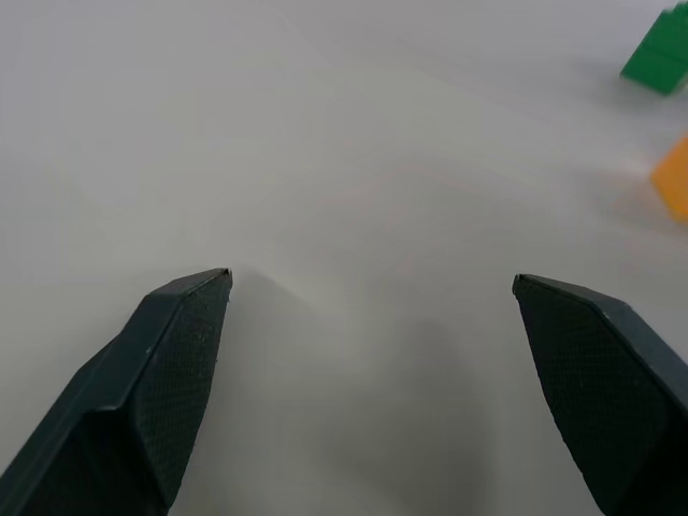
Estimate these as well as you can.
I want to know how far point column 299, row 409 is from the camera. In inches, please. No need to be exact. The depth is 4 inches.
I want to know how far point column 457, row 454 is from the camera. In inches, please. No need to be exact. The depth is 4 inches.
I want to know how far point column 550, row 387 is from the camera. In inches, please. No need to be exact. The depth is 3 inches.
I want to know how far point column 276, row 397 is from the camera. In inches, please. No need to be exact. The depth is 4 inches.
I want to know how far point column 360, row 326 is from the camera. In inches, please. No need to be exact. The depth is 4 inches.
